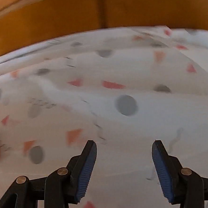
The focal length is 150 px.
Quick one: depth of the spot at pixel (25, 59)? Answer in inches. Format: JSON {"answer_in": 13.1}
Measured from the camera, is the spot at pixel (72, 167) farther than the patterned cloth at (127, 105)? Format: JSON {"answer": false}
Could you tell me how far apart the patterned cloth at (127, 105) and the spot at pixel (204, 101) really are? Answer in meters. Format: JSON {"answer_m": 0.107}
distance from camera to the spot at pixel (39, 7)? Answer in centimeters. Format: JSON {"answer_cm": 27.6}
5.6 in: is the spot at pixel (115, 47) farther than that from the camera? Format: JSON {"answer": true}
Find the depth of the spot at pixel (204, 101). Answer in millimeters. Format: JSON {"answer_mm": 156}
